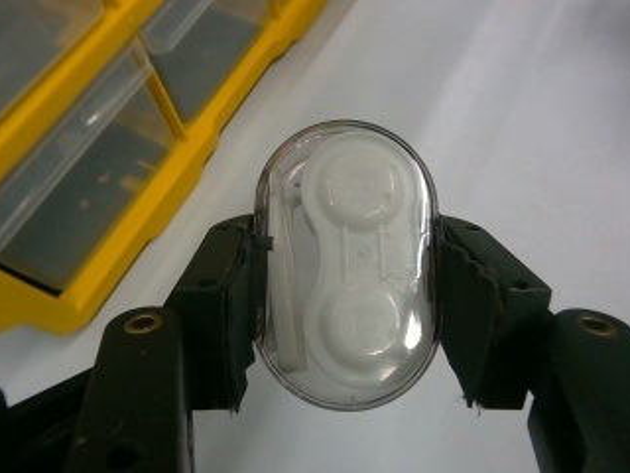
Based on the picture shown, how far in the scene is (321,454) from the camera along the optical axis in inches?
8.53

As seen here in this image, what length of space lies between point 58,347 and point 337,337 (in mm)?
230

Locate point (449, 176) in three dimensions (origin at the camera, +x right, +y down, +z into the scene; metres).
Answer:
(0.088, -0.039, 0.283)

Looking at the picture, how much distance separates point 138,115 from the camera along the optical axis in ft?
0.747

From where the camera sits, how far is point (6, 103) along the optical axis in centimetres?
15.9

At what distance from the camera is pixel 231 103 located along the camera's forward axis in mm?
294

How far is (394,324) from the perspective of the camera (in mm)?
80

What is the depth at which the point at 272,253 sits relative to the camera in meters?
0.086

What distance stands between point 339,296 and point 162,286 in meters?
0.203

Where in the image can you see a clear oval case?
[343,276]

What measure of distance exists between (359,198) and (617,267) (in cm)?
23.9

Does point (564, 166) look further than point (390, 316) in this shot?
Yes

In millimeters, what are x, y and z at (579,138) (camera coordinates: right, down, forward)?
(179, -66, 292)

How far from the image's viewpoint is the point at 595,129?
295mm

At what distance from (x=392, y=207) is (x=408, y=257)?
0.010 metres

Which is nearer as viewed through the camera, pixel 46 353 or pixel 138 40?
pixel 138 40

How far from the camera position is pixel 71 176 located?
203 millimetres

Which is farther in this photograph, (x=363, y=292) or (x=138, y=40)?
(x=138, y=40)
